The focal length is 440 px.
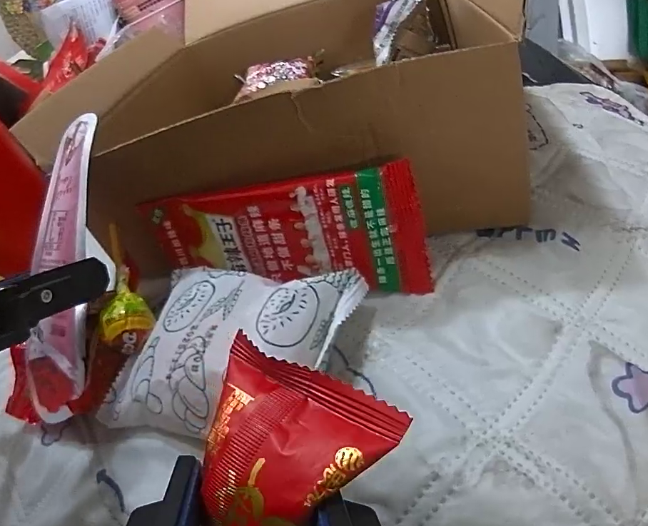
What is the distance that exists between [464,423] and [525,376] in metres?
0.03

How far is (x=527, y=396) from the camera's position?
13.6 cm

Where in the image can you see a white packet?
(226, 332)

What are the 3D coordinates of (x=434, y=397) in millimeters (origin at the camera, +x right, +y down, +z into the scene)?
(40, 46, 147)

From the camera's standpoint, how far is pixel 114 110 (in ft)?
0.88

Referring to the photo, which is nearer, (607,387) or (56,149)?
(607,387)

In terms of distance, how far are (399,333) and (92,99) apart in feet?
0.79

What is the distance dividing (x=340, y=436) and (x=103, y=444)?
0.444 feet

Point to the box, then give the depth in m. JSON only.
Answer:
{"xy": [334, 143], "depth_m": 0.172}

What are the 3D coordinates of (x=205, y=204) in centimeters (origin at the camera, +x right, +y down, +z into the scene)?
(-5.3, -2.8, 19.4)

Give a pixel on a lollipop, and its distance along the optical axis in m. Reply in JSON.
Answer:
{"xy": [123, 322], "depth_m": 0.173}

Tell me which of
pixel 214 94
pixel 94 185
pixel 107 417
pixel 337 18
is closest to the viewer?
pixel 107 417

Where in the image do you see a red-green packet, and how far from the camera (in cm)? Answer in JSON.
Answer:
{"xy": [291, 229], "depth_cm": 18.7}

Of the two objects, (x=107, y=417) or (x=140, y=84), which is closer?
(x=107, y=417)

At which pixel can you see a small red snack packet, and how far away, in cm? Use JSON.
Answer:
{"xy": [284, 464], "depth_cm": 8.9}

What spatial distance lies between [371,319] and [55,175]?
0.553ft

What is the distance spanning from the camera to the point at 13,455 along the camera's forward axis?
0.596 ft

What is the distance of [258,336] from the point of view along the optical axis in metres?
0.15

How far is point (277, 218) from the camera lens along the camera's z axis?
0.19 metres

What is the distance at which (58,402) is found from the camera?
0.17 metres

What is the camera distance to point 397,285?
18.8 centimetres

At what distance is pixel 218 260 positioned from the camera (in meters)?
0.21
